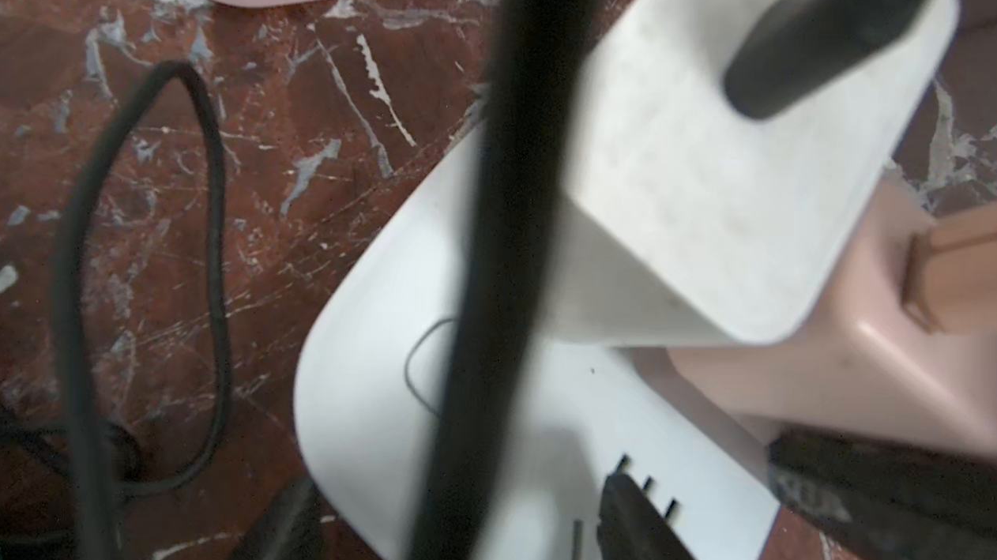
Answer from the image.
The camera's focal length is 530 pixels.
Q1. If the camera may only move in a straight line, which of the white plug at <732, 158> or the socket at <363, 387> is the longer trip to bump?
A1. the socket

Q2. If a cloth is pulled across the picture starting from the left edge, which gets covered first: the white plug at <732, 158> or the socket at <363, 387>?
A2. the socket

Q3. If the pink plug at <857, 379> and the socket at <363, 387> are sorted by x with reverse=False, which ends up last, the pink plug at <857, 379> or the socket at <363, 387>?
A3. the pink plug

